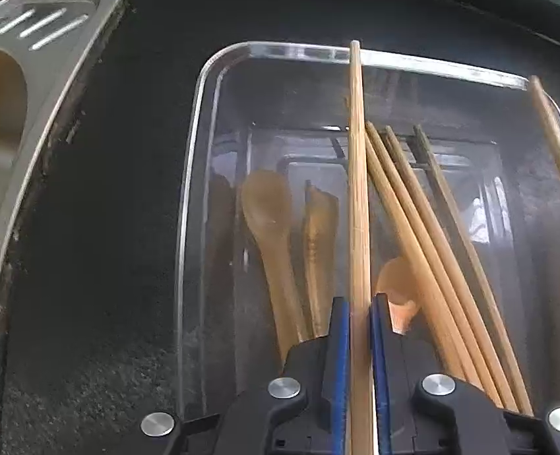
does the tray near (195, 176) exceed 12 centimetres in distance from the camera
Return a boolean. true
does the point at (345, 224) exceed 9 centimetres in distance from the camera
Return a boolean. true
does the point at (239, 181) exceed 9.1 centimetres in distance from the camera
Return a boolean. true
does the point at (146, 395) exceed 10 centimetres in distance from the camera
Return a boolean. true
does the point at (330, 80) exceed 8 centimetres in distance from the camera
Return a boolean. true
does the point at (9, 110) exceed 10 centimetres in distance from the camera
Return a boolean. true
